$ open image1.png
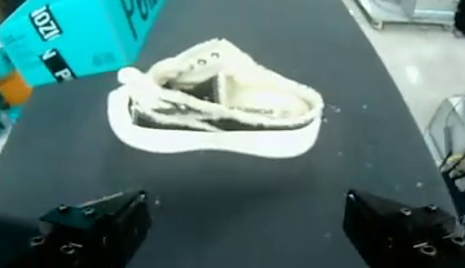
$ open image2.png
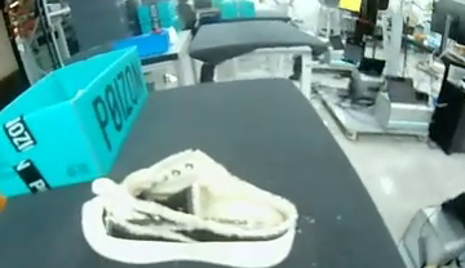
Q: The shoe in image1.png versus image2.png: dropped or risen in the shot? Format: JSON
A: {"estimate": "risen"}
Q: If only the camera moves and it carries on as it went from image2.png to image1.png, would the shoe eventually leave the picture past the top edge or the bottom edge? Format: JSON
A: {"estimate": "the top edge"}
